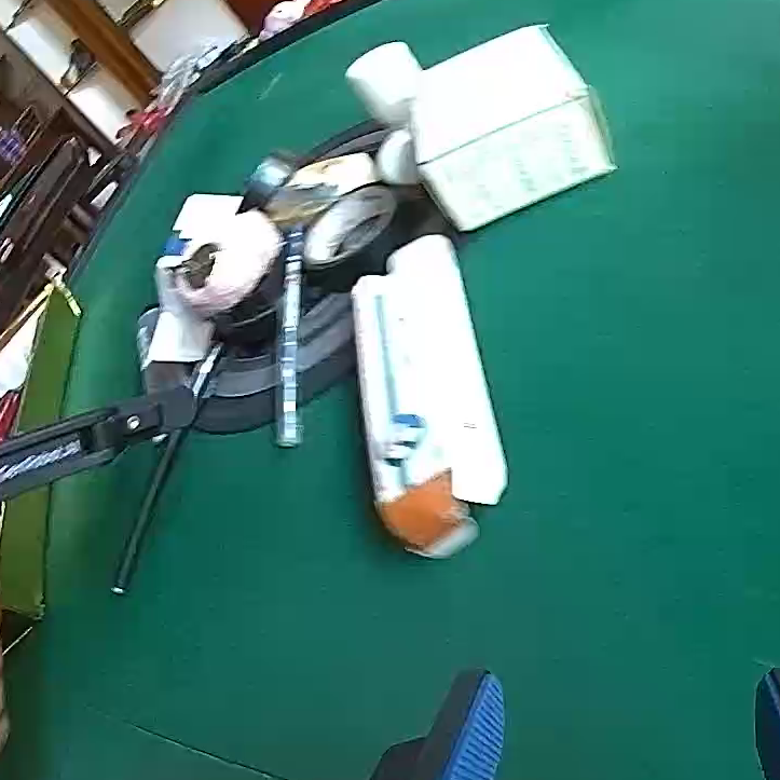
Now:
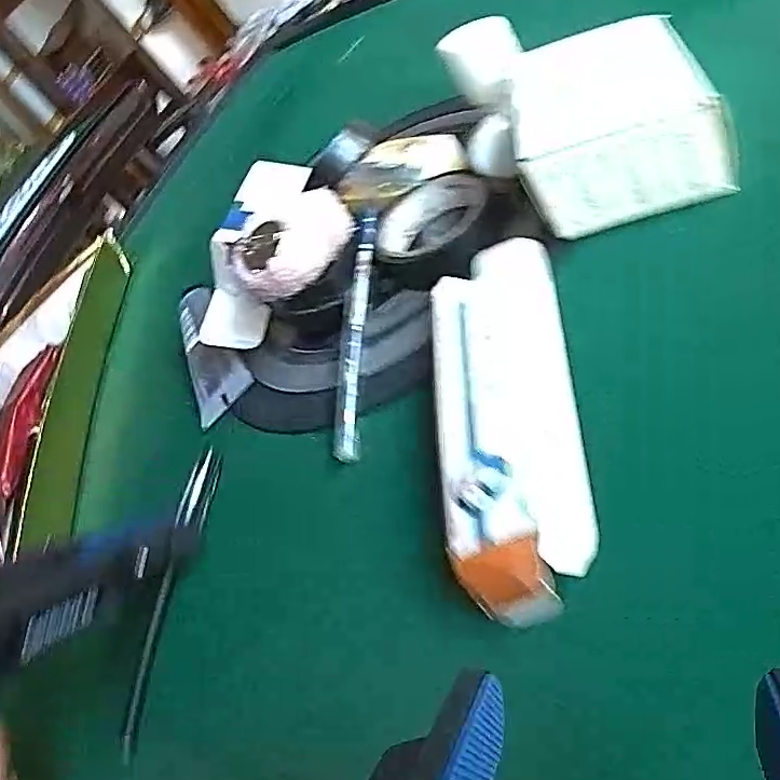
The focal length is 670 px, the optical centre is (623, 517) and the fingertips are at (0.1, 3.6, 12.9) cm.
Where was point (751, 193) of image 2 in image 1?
[628, 170]
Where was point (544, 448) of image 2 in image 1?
[456, 403]
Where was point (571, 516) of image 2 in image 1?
[482, 458]
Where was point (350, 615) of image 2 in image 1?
[299, 580]
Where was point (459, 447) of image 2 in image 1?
[382, 414]
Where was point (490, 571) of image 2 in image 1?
[412, 512]
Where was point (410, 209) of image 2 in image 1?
[331, 223]
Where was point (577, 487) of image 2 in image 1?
[487, 434]
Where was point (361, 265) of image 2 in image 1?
[291, 276]
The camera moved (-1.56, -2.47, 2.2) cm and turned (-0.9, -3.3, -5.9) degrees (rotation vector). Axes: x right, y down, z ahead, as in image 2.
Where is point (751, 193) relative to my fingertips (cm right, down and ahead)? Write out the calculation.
Match in image 1: (628, 170)
Lens distortion: too large to triangulate
Estimated depth ≈ 22.9 cm
Right of the camera ≈ 4.8 cm
Down from the camera ≈ -12.3 cm
From the fingertips = (right, down, depth) - fingertips = (4.8, -12.3, 22.9) - (0.1, 3.6, 12.9) = (4.7, -15.9, 10.0) cm
Between the fingers? no
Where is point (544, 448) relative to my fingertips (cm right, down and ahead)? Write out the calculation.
Match in image 1: (456, 403)
Lens distortion: small
Without the rotation = (456, 403) rotated by (0.9, 3.3, 5.9) degrees = (509, 379)
Shift in y = 379 - 448 = -69 px
Pixels from centre = 379 - 517 = -138 px
Depth = (focal length × move down - pixels from centre × move ahead) / shift = (670 × (-2.47) - (-138) × 2.2) / (-69) = (-1654.9 - (-303.6)) / (-69) = -1351.3 / (-69) = 19.6 cm
Right of the camera = (x - centre x) × depth / focal length = (544 - 623) × 19.6 / 670 = -2.3 cm
Down from the camera = (y - centre y) × depth / focal length = (448 - 517) × 19.6 / 670 = -2.0 cm
From the fingertips = (right, down, depth) - fingertips = (-2.3, -2.0, 19.6) - (0.1, 3.6, 12.9) = (-2.4, -5.6, 6.7) cm
Between the fingers? no
